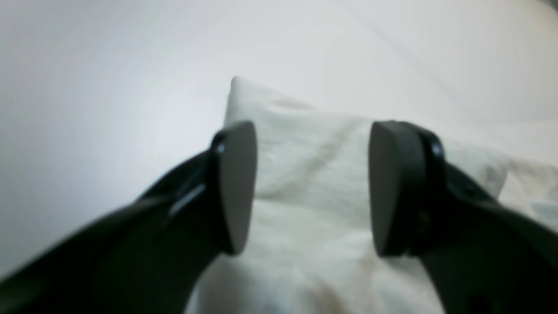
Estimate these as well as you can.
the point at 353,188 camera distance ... 0.200 metres.
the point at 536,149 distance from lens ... 0.303 metres.
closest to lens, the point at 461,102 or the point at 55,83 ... The point at 55,83.
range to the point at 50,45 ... 0.209 metres.
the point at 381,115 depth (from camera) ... 0.260 metres.
